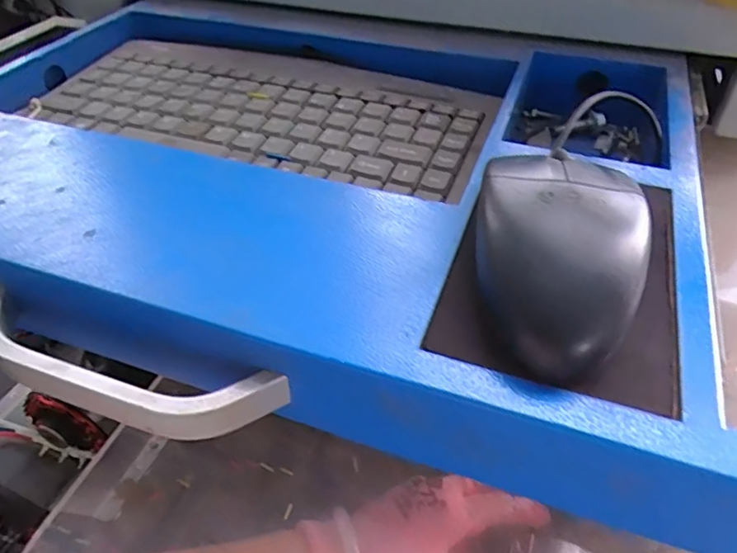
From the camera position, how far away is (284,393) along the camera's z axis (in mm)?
197

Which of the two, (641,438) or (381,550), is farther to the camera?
(381,550)

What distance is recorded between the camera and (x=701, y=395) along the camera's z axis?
17.0 cm

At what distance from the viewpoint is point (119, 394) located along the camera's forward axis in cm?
18.5

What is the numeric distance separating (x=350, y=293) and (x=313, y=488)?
0.373 meters

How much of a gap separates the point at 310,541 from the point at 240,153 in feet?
0.819

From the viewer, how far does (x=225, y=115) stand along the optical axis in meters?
0.338

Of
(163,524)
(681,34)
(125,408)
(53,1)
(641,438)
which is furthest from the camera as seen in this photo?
(53,1)

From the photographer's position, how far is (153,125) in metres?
0.331

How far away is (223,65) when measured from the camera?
0.385 metres

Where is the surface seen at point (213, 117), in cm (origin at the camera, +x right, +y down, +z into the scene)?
(-9.6, -9.8, 33.9)

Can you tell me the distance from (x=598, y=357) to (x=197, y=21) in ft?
1.230

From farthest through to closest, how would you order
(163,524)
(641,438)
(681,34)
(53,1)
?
(53,1) > (163,524) > (681,34) > (641,438)

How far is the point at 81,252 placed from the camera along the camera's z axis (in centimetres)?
21.2

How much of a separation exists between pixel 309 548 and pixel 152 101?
0.307 meters

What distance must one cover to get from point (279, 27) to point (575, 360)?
339 millimetres

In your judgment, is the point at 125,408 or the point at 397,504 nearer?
the point at 125,408

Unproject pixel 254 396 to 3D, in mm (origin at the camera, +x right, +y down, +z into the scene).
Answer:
(-40, 42, 190)

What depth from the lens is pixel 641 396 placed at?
169 millimetres

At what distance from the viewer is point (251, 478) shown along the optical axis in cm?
53.8

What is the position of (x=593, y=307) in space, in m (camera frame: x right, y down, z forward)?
(0.070, 0.010, 0.169)

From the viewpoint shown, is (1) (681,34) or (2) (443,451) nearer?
(2) (443,451)

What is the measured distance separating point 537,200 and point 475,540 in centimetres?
27.3
